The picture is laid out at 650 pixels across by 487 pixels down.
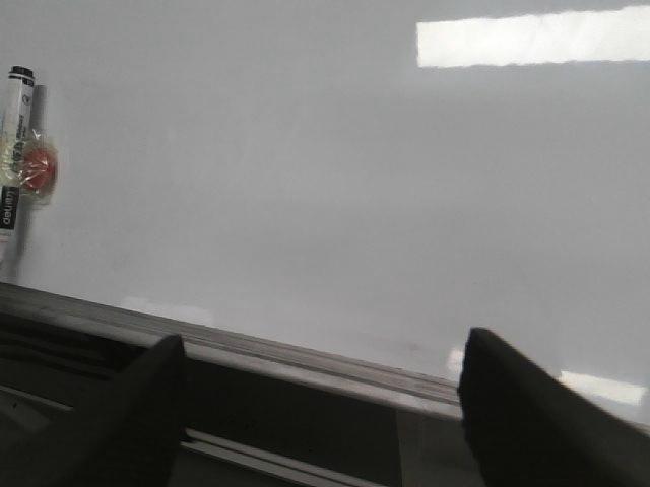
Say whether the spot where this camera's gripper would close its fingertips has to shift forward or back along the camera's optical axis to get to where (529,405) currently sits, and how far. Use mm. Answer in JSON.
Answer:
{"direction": "back", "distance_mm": 33}

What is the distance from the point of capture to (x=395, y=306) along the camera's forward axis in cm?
27.1

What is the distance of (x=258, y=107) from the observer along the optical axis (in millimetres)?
302

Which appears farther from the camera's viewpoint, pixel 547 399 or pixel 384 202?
pixel 384 202

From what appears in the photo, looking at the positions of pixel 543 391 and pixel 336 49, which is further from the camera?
pixel 336 49

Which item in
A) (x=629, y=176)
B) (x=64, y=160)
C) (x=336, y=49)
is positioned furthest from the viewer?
(x=64, y=160)

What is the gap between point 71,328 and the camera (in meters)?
0.326

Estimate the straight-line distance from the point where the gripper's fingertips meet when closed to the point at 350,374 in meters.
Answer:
0.165

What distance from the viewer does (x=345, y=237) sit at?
0.281 m

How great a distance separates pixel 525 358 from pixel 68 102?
1.145ft

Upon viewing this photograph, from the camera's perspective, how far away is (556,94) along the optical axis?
252 mm

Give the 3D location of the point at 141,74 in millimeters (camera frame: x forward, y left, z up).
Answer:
(329, 123, 104)

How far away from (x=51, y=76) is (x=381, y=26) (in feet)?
0.771

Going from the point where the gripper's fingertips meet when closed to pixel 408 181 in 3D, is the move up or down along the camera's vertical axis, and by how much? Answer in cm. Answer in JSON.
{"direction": "up", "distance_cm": 6.0}

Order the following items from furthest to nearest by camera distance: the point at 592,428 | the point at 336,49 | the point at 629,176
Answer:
the point at 336,49, the point at 629,176, the point at 592,428

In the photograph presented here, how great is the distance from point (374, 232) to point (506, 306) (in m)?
0.078

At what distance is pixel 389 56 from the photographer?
0.279m

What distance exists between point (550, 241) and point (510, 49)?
0.334 ft

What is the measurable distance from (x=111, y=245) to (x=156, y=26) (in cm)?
14.6

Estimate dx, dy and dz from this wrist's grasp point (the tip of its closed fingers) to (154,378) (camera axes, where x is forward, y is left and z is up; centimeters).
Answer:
(-2.4, 3.3, 0.5)

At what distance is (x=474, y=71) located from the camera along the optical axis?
0.869 feet

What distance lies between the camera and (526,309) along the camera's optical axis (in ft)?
0.823

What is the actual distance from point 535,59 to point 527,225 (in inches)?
3.35

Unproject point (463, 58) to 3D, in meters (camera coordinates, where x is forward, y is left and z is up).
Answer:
(0.267, -0.072, 0.093)

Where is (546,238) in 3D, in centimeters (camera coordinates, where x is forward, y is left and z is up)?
(24.9, -10.9, -0.3)

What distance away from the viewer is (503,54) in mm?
261

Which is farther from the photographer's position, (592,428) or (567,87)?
(567,87)
